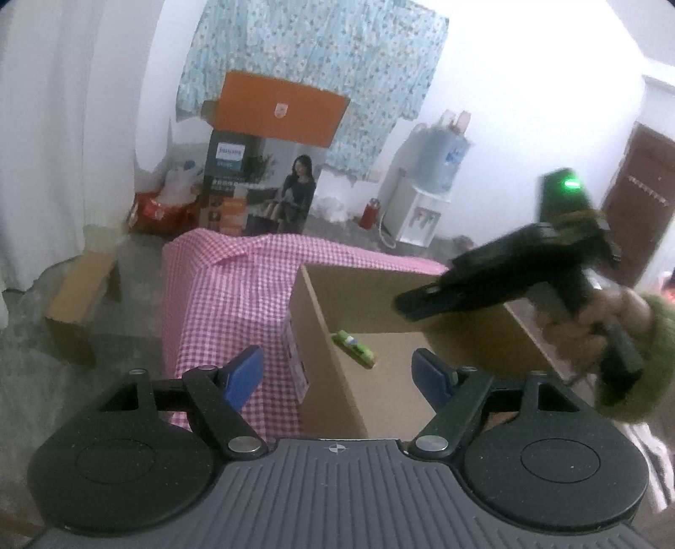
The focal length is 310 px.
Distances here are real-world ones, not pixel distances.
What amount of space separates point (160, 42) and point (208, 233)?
1.00 metres

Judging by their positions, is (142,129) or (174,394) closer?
(174,394)

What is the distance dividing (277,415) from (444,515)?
289 mm

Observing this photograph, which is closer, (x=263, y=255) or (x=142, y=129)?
(x=263, y=255)

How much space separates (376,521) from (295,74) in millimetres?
1752

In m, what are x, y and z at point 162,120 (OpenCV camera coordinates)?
(-0.840, -0.756, 1.191)

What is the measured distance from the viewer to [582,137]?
5.936 feet

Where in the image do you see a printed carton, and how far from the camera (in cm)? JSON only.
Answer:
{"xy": [257, 186], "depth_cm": 108.7}

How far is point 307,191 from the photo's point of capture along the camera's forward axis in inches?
46.03

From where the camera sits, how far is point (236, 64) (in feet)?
4.20

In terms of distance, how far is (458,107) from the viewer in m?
1.62

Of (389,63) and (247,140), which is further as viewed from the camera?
(389,63)

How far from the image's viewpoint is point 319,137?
1.04 meters

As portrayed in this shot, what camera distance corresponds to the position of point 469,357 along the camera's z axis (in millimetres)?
472

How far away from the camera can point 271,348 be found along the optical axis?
1.218 feet

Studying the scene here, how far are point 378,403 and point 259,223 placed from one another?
97.4 centimetres

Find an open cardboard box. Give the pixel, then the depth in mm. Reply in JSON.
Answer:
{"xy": [362, 295], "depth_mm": 397}

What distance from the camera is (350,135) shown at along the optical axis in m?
1.65

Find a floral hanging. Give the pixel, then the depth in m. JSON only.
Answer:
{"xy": [312, 55], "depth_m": 1.336}

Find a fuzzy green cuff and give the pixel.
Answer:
(650,351)

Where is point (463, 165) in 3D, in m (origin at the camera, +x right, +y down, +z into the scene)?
(0.796, -0.742, 1.851)
